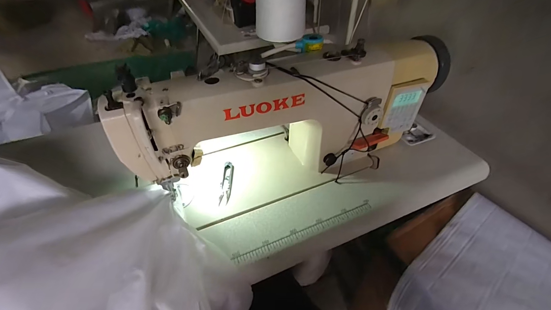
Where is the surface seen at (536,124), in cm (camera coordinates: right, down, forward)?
(69.1, -8.1, 68.6)

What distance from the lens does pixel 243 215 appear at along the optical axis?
47.0 cm

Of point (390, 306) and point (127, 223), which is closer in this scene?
point (127, 223)

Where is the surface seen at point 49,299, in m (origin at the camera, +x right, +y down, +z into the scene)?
(-0.259, 0.166, 0.297)

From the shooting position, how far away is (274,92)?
38.4 cm

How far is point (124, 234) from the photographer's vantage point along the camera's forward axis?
1.298ft

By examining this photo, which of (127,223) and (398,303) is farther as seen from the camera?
(398,303)

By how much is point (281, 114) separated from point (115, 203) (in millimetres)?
315

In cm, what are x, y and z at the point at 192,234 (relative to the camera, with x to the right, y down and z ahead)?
(-13.2, 12.6, 41.2)

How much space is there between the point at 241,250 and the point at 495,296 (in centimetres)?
56.4

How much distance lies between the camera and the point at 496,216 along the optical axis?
69.8cm

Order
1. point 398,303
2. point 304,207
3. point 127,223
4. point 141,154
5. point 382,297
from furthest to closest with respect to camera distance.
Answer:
point 382,297 > point 398,303 > point 304,207 > point 127,223 > point 141,154

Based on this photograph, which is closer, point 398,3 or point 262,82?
point 262,82

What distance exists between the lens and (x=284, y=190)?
51.0cm

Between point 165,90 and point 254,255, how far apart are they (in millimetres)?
282

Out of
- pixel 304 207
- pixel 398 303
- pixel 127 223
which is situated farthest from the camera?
pixel 398 303

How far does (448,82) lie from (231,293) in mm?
894

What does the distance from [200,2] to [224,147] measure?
4.779 ft

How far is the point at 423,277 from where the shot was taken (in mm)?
590

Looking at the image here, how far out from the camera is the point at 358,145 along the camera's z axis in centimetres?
49.4

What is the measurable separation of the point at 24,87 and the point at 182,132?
5.345 ft

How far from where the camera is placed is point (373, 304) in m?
0.856

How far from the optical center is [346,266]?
3.390ft
